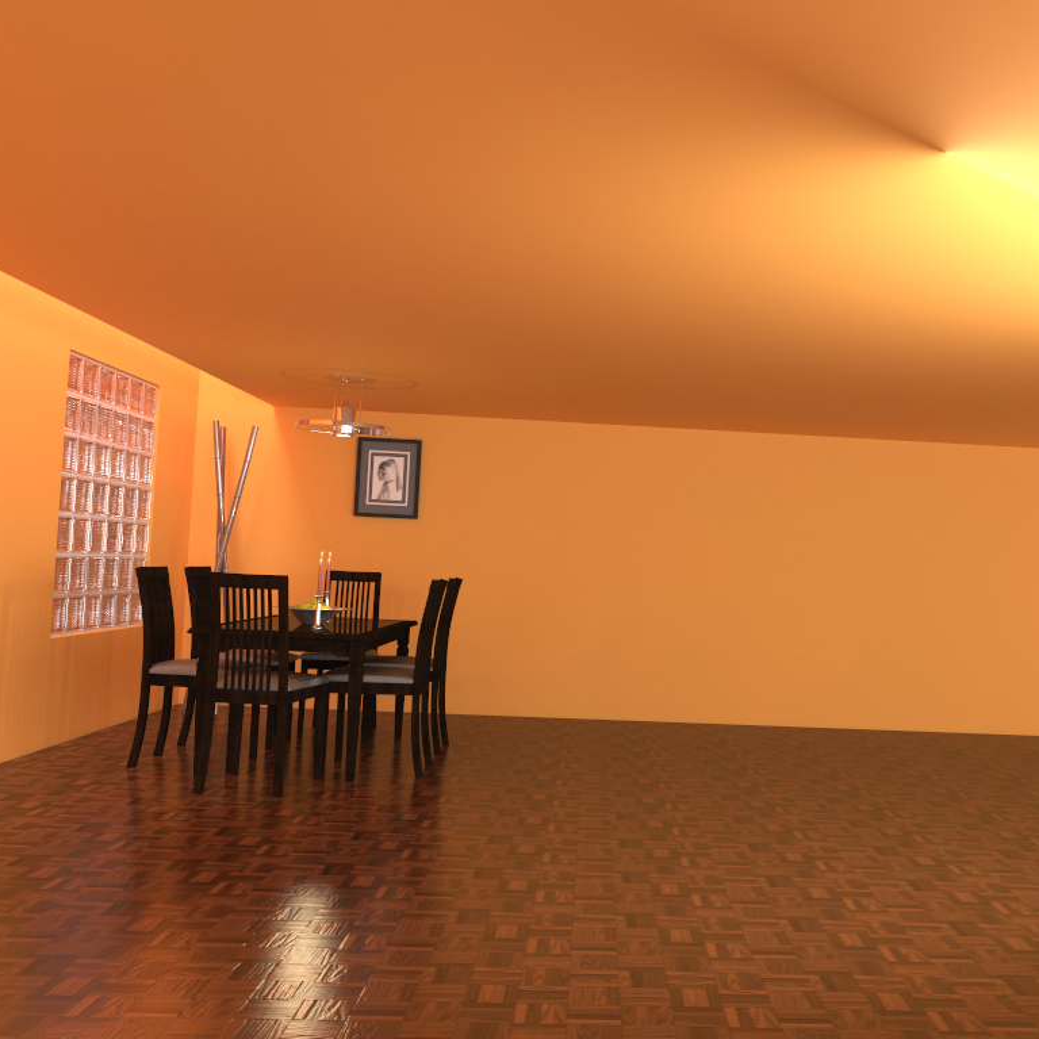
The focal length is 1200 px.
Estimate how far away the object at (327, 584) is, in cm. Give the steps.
Opposite edges: (331, 551), (324, 610)
Actual size ≈ 27.2 cm
Size in pixels = √((331 − 324)² + (610 − 551)²) = 59 px
Depth = focal length × actual size / size in pixels = 1200 × 27.2 / 59 = 553.2 cm
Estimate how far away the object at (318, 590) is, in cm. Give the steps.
Opposite edges: (320, 550), (316, 629)
Actual size ≈ 32.9 cm
Size in pixels = √((320 − 316)² + (629 − 550)²) = 79 px
Depth = focal length × actual size / size in pixels = 1200 × 32.9 / 79 = 499.7 cm
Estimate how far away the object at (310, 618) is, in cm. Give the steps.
Opposite edges: (288, 610), (347, 614)
Actual size ≈ 26.0 cm
Size in pixels = √((347 − 288)² + (614 − 610)²) = 59 px
Depth = focal length × actual size / size in pixels = 1200 × 26.0 / 59 = 528.8 cm
